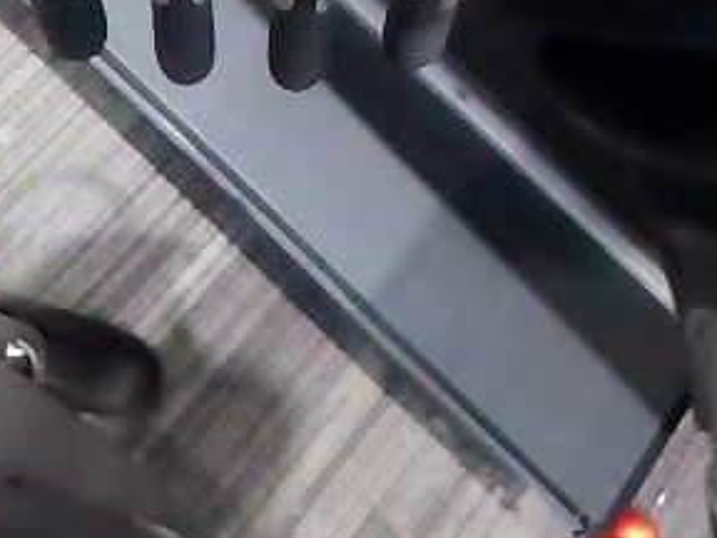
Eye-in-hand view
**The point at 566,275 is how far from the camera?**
The camera is 19.9 inches from the point at 566,275.

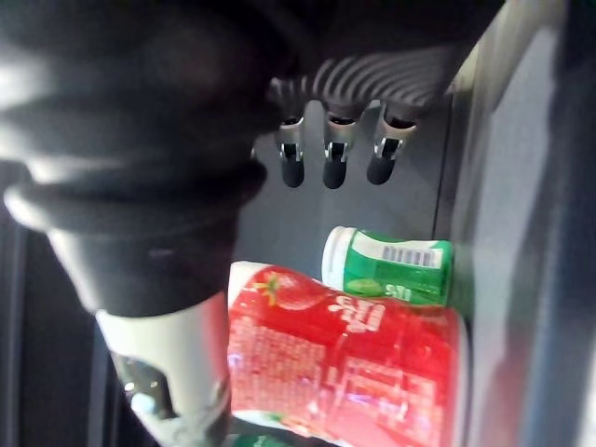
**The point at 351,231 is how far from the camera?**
The camera is 8.2 inches from the point at 351,231.

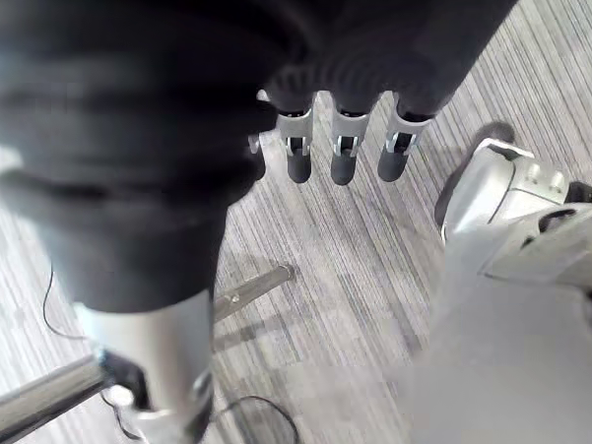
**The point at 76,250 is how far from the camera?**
The camera is 2.2 inches from the point at 76,250.

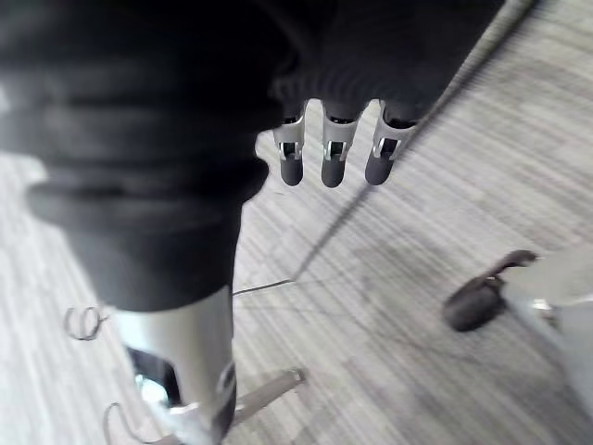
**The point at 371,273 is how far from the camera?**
The camera is 23.4 inches from the point at 371,273.

